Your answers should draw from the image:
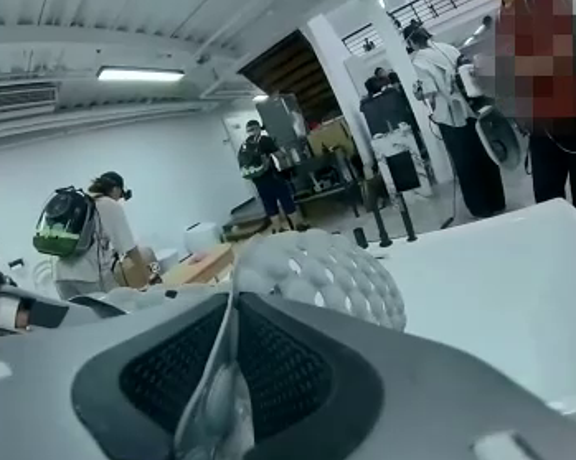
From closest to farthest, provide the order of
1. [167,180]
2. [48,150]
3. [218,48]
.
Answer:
[48,150] → [218,48] → [167,180]

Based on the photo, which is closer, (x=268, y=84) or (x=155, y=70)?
(x=155, y=70)

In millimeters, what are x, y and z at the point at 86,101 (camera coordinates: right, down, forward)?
(-2955, -1811, 2586)

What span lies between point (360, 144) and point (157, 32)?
3.104 meters

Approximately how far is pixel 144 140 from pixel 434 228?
4.316 m

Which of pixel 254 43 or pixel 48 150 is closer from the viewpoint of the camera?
pixel 48 150

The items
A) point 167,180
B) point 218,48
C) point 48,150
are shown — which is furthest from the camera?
point 167,180

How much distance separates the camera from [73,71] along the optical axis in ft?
5.893

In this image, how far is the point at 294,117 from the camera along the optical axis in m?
3.856

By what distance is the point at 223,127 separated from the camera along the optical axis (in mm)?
5360

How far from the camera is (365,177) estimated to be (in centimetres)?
350.6

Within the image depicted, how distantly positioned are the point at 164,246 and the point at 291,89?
3876 mm

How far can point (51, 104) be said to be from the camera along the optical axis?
1.830m

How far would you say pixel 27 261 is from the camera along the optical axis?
6.859 feet

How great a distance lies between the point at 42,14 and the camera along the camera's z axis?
2.950 feet

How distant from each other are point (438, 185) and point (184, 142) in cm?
430.7

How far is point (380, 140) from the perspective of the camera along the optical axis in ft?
8.860

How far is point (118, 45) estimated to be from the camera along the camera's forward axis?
1668 mm

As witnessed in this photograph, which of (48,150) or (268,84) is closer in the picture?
(48,150)

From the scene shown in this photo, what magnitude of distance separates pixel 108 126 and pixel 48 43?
2144 millimetres

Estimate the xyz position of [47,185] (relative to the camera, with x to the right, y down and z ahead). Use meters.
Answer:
(-3.136, -0.431, 2.316)

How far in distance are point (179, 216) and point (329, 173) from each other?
266.4 centimetres

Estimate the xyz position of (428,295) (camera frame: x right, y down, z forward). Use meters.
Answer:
(0.423, 0.208, 0.744)
